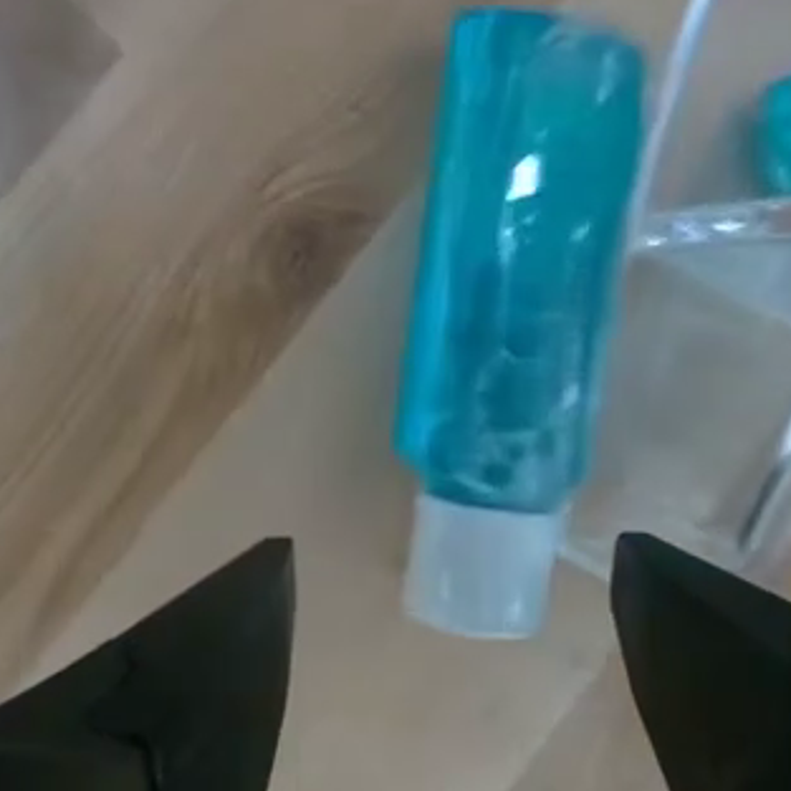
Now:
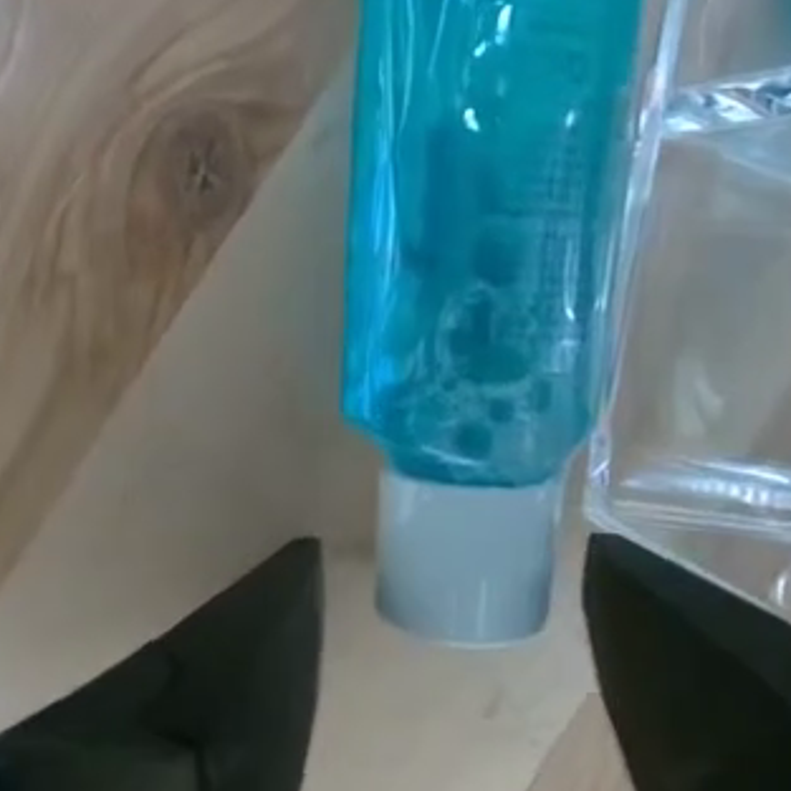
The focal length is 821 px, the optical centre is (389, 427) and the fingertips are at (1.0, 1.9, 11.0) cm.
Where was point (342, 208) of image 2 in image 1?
[406, 292]
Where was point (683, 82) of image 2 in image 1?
[655, 208]
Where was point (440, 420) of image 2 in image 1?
[472, 455]
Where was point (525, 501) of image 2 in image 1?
[530, 525]
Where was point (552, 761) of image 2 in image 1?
[536, 763]
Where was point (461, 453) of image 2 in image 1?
[485, 481]
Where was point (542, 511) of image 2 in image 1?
[542, 534]
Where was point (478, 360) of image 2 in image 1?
[502, 413]
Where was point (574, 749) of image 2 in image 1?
[555, 753]
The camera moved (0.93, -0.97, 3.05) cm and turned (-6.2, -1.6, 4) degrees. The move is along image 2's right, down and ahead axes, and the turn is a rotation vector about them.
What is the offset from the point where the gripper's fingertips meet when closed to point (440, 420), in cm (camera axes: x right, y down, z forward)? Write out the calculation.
Match in image 1: (472, 455)
Lens distortion: small
With the camera's turn undone = (472, 455) rotated by (6.2, 1.6, -4) degrees = (494, 359)
Parallax in y = 359 - 420 = -61 px
Pixels from centre = 359 - 427 = -68 px
Depth = (focal length × move down - pixels from centre × move ahead) / parallax = (821 × (-0.97) - (-68) × 3.05) / (-61) = (-796.37 - (-207.4)) / (-61) = -588.97 / (-61) = 9.7 cm
Right of the camera = (x - centre x) × depth / focal length = (440 - 389) × 9.7 / 821 = 0.6 cm
Down from the camera = (y - centre y) × depth / focal length = (420 - 427) × 9.7 / 821 = -0.1 cm
From the fingertips = (right, down, depth) - fingertips = (0.6, -0.1, 9.7) - (1.0, 1.9, 11.0) = (-0.4, -2.0, -1.3) cm
Between the fingers? no
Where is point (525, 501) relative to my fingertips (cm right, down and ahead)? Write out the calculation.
Match in image 1: (530, 525)
Lens distortion: small
With the camera's turn undone = (530, 525) rotated by (6.2, 1.6, -4) degrees = (556, 425)
Parallax in y = 425 - 501 = -76 px
Pixels from centre = 425 - 427 = -2 px
Depth = (focal length × move down - pixels from centre × move ahead) / parallax = (821 × (-0.97) - (-2) × 3.05) / (-76) = (-796.37 - (-6.1)) / (-76) = -790.27 / (-76) = 10.4 cm
Right of the camera = (x - centre x) × depth / focal length = (525 - 389) × 10.4 / 821 = 1.7 cm
Down from the camera = (y - centre y) × depth / focal length = (501 - 427) × 10.4 / 821 = 0.9 cm
From the fingertips = (right, down, depth) - fingertips = (1.7, 0.9, 10.4) - (1.0, 1.9, 11.0) = (0.7, -1.0, -0.6) cm
Between the fingers? maybe
